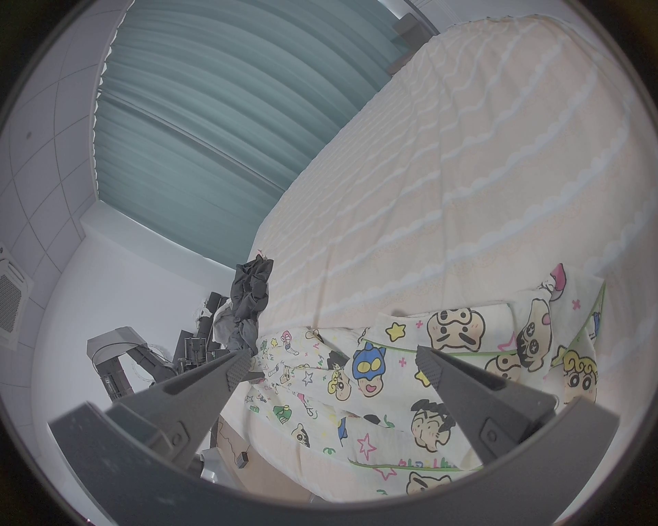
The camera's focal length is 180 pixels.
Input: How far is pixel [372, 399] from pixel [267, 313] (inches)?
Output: 18.5 inches
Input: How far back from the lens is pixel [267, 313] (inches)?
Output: 21.5 inches
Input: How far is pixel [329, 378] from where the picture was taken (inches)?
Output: 7.9 inches
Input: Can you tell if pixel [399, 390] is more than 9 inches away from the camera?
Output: nope
